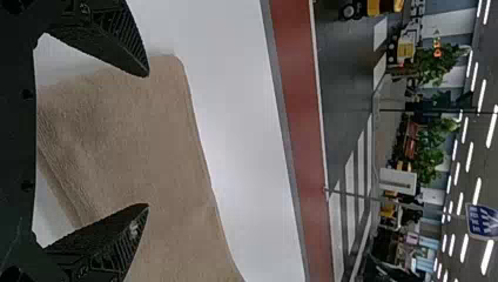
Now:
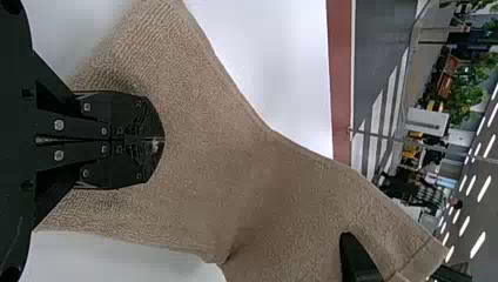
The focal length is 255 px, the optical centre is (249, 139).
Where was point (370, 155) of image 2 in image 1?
[349, 216]
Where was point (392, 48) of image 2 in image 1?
[357, 115]
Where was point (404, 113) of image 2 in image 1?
[377, 173]
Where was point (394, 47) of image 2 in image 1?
[358, 114]
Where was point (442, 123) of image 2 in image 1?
[412, 183]
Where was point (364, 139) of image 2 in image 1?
[341, 199]
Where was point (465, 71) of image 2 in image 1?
[425, 134]
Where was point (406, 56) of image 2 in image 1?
[371, 122]
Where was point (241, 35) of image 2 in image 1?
[207, 111]
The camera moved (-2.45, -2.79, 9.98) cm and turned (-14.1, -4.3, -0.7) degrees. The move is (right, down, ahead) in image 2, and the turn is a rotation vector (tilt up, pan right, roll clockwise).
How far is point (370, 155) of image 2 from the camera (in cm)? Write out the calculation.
In image 1: (349, 216)
Lens distortion: small
With the camera's turn undone = (349, 216) rotated by (14.1, 4.3, 0.7) degrees = (366, 154)
Shift in x = 366 - 370 = -4 px, too small to triangulate
Estimated depth ≈ 486.1 cm
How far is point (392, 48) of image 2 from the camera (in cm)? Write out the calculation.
In image 1: (357, 115)
Lens distortion: small
With the camera's turn undone = (357, 115) rotated by (14.1, 4.3, 0.7) degrees = (388, 48)
Shift in x = 388 - 392 = -4 px, too small to triangulate
Estimated depth ≈ 427.4 cm
